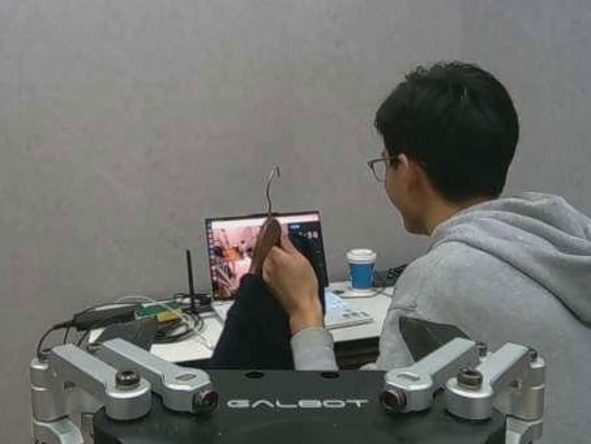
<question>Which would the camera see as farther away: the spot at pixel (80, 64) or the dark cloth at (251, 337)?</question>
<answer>spot at pixel (80, 64)</answer>
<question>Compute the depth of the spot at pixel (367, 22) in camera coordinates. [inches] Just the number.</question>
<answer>64.1</answer>
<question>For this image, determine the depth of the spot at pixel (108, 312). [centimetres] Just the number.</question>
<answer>128.3</answer>
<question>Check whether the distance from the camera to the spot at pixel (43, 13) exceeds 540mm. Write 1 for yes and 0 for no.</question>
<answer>1</answer>
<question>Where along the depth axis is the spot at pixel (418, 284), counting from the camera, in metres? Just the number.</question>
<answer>0.655</answer>
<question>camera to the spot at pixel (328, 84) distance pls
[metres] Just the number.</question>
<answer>1.614</answer>
